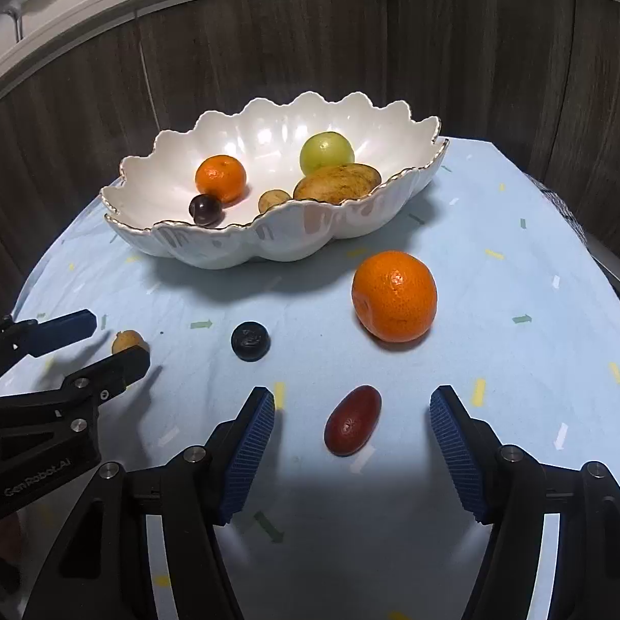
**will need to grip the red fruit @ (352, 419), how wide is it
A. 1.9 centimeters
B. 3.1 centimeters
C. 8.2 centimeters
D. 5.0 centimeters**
A.

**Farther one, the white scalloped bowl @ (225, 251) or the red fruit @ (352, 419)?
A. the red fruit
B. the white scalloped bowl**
B.

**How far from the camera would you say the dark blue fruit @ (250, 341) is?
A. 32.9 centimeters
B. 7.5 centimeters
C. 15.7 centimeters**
C.

